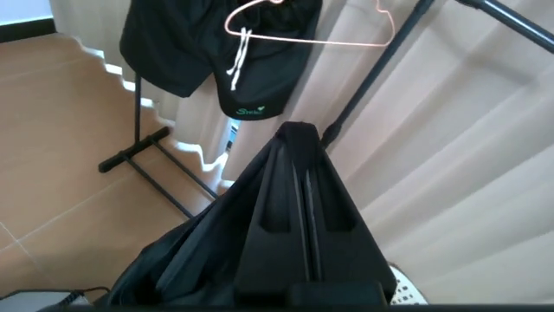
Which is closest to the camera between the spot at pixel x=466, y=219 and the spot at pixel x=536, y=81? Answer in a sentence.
It looks like the spot at pixel x=536, y=81 is nearer.
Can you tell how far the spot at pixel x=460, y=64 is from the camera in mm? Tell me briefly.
Approximately 705mm.
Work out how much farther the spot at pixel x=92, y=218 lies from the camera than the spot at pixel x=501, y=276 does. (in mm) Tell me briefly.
By about 267mm.
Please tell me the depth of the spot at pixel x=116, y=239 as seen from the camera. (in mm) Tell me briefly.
Depth: 1130mm.
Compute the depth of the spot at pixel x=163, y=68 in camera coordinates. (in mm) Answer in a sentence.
I'd say 767mm.
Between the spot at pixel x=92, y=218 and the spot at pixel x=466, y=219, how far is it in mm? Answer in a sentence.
The distance is about 1365mm.
